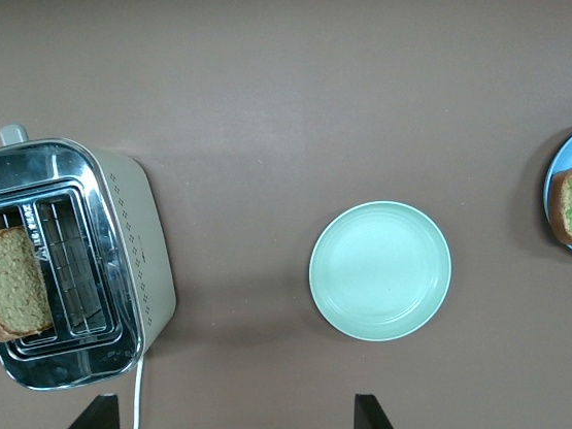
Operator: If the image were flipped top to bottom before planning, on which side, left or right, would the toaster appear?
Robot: Left
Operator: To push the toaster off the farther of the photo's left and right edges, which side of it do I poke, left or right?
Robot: Left
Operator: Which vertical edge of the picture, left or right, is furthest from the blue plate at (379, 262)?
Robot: Left
